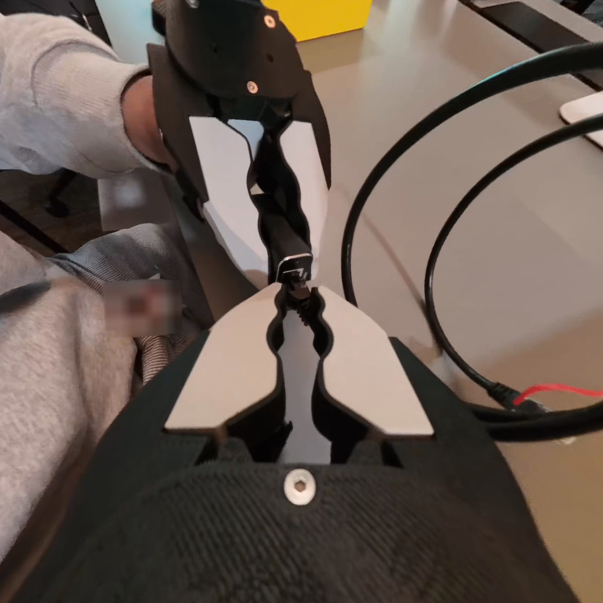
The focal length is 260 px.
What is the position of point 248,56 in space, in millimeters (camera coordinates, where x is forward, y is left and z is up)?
(139, 28, 127)

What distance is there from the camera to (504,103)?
0.350 metres

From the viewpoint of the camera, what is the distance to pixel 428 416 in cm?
6.8

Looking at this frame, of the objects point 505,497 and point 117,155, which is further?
point 117,155

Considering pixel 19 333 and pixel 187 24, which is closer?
pixel 187 24

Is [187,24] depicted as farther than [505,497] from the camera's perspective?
Yes

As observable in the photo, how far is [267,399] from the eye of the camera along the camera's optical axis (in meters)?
0.071

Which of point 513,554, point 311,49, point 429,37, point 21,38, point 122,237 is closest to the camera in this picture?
point 513,554

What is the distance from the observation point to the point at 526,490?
6.51 inches

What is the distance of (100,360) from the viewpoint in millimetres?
219

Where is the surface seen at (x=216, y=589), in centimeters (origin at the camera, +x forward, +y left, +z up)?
(3.8, 1.3, -4.3)

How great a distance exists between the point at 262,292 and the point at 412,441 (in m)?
0.082

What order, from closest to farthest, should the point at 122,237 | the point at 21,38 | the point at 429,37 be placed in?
the point at 21,38
the point at 122,237
the point at 429,37

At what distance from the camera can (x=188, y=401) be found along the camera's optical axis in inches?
2.76

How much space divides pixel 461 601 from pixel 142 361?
275 mm

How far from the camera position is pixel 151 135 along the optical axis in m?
0.176

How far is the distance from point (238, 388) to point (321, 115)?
0.168 m

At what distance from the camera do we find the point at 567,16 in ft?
1.550

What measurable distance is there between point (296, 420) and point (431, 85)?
0.453 m

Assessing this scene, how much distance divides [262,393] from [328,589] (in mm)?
41

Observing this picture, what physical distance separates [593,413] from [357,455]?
0.067 m

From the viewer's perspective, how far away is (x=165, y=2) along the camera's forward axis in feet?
0.405

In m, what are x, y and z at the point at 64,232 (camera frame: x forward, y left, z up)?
(1.098, 0.982, 0.285)
